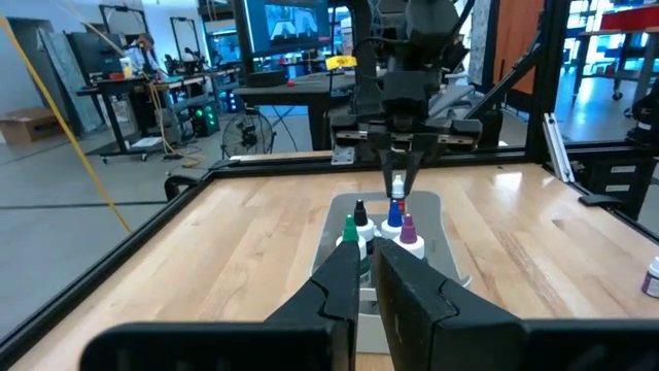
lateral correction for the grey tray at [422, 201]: right
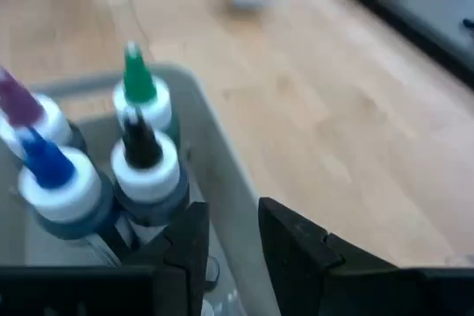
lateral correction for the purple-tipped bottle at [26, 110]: left
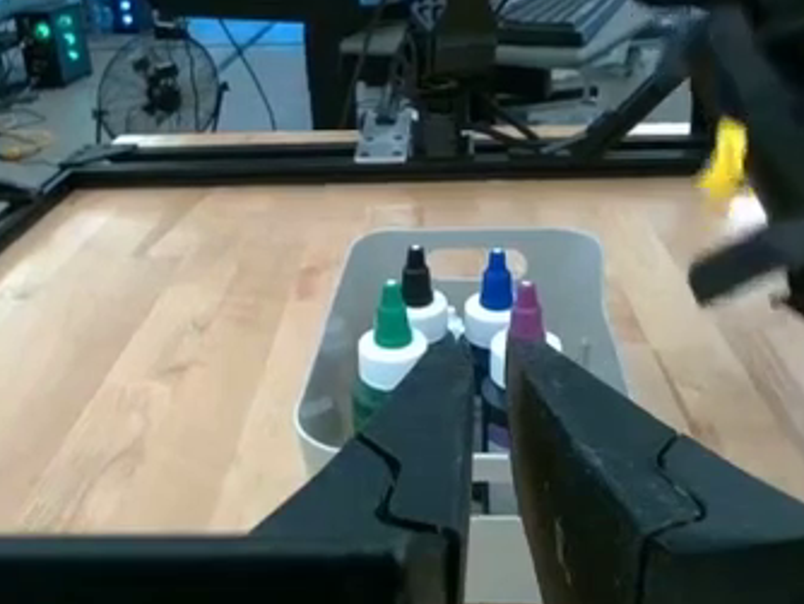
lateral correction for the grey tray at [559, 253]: right
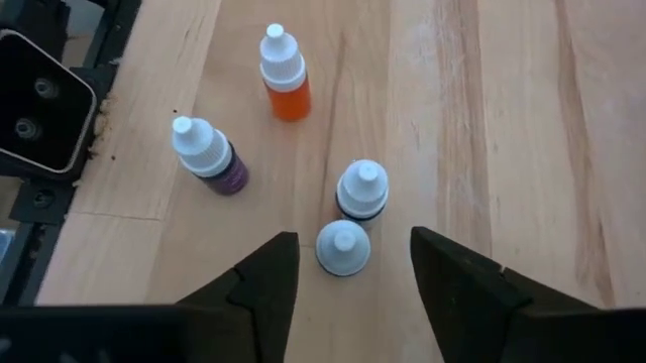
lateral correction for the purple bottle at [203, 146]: left
